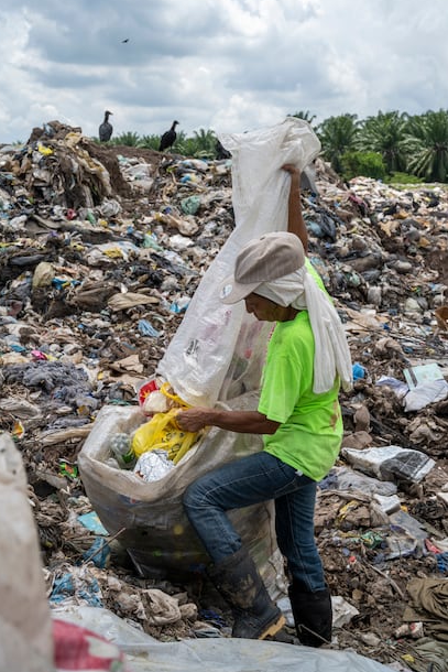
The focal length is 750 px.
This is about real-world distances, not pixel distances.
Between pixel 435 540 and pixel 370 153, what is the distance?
110 feet

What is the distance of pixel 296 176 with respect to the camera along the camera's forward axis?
3152 mm

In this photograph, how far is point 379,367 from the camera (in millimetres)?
6840

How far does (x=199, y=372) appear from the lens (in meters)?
3.07

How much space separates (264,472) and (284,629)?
855mm

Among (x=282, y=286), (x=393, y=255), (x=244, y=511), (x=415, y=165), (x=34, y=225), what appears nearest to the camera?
(x=282, y=286)

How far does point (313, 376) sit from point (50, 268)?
20.5 feet

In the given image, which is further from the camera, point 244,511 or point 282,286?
point 244,511

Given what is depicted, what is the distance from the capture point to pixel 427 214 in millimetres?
15769

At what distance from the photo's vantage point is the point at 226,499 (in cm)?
273

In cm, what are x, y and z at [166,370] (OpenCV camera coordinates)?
(-25, 15, 322)

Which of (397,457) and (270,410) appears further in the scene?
(397,457)

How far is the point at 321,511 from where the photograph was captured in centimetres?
405

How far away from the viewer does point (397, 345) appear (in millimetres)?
7418

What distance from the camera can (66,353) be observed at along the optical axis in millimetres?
6798

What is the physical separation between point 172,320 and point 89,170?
462 cm

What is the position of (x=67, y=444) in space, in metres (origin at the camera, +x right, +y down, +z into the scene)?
(-0.98, 0.68, 4.69)

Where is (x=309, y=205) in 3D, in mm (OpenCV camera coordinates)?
(1382, -2099, 12069)

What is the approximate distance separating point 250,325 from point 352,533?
143cm

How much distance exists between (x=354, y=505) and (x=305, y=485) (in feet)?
4.74

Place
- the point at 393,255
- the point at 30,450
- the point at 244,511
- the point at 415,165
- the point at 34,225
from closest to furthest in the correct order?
the point at 244,511, the point at 30,450, the point at 34,225, the point at 393,255, the point at 415,165

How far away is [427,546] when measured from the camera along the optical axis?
3929 millimetres

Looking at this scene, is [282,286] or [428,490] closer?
[282,286]
